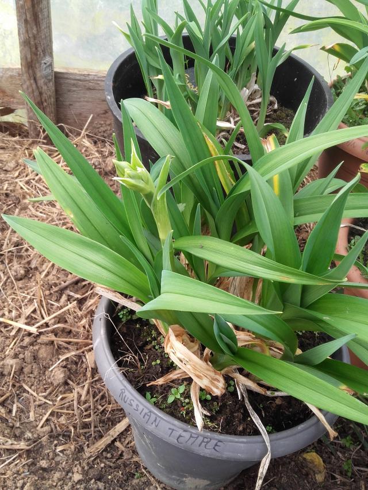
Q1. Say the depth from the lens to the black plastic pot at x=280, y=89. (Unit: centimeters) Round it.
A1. 116 cm from the camera.

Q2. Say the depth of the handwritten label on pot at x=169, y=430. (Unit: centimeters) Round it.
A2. 67 cm from the camera.

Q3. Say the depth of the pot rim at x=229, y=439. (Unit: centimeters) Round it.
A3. 66 cm from the camera.

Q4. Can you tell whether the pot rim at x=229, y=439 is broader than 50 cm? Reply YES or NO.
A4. NO

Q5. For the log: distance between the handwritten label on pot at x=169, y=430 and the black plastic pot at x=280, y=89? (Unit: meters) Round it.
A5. They're about 0.72 m apart.

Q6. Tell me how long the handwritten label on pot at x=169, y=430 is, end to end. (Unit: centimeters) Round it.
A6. 13 cm or so.

